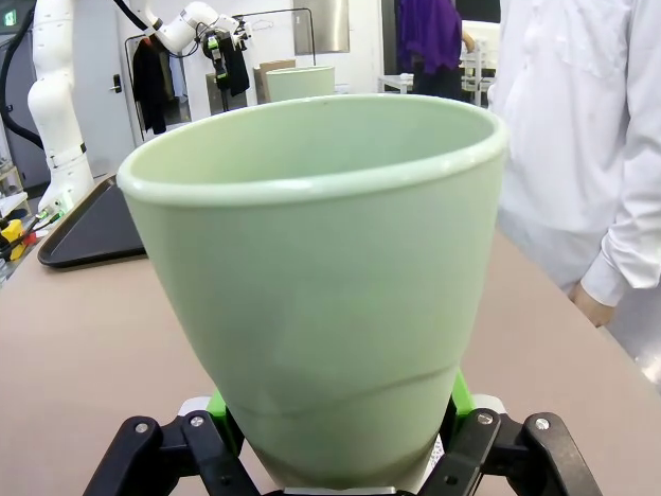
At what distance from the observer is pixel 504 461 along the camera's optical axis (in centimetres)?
8.4

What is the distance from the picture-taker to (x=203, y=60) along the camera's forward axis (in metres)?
3.493

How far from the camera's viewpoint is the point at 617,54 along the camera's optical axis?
0.367 m

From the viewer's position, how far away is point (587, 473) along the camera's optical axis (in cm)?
6.3

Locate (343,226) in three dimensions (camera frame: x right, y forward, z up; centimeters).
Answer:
(0.2, 4.9, 0.3)

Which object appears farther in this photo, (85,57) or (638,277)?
(85,57)

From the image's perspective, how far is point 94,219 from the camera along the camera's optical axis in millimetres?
484

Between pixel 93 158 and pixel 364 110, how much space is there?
4577 millimetres

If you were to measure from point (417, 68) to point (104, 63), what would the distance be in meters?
3.244

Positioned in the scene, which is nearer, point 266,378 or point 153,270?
point 266,378

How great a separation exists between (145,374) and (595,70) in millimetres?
619

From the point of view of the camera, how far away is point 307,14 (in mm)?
3554

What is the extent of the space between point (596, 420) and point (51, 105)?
1036 mm

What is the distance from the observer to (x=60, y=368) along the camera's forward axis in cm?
24.2

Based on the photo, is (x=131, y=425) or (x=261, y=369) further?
(x=131, y=425)

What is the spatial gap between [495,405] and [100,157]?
4.595 meters

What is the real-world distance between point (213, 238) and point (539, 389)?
0.223 metres

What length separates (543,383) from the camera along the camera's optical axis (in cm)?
20.3

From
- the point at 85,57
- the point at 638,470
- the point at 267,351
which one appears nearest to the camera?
the point at 267,351

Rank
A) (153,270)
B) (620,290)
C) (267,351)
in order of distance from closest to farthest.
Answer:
(267,351) → (153,270) → (620,290)

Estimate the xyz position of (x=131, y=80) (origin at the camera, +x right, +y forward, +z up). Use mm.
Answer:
(-2078, 3385, 1760)

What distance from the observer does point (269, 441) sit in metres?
0.087

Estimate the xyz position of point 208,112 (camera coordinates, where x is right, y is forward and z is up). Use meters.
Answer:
(-1.288, 3.741, 1.422)
